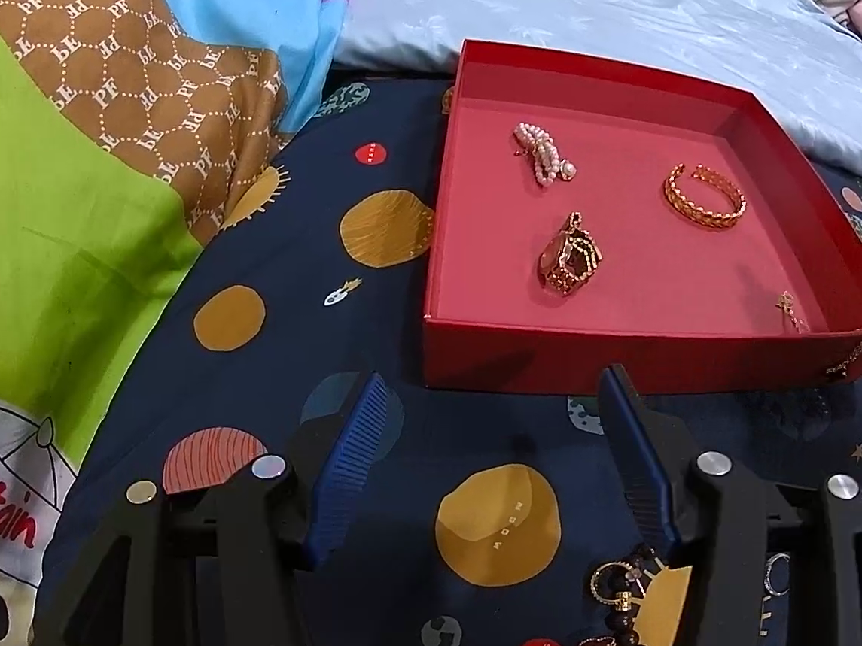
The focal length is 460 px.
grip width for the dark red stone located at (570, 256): 2.7cm
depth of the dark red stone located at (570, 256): 22.7cm
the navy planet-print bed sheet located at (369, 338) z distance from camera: 19.2cm
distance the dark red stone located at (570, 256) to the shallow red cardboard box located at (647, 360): 7.8cm
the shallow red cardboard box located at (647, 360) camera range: 16.2cm
